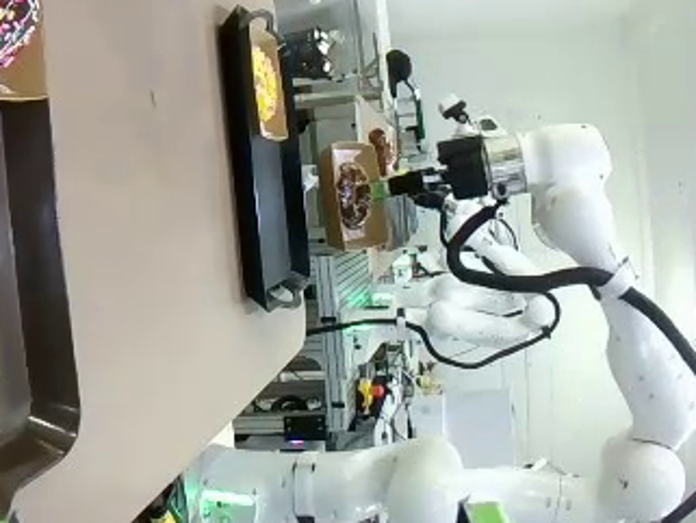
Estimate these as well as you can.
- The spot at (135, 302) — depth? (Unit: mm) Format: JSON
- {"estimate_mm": 636}
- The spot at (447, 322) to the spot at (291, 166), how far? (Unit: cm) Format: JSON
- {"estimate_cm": 180.8}
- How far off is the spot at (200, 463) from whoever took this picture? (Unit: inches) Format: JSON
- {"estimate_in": 45.7}
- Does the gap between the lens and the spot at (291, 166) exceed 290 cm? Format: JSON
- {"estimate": false}
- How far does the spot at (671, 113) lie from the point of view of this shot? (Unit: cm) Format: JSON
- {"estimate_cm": 442.7}
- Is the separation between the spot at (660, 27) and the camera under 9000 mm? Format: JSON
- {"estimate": true}
